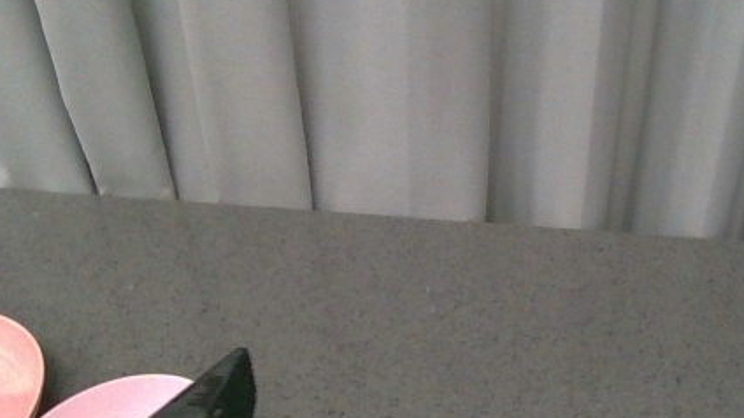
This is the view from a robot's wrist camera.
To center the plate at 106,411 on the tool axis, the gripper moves 224 millimeters left and 253 millimeters down.
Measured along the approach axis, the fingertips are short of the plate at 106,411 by 231 millimeters.
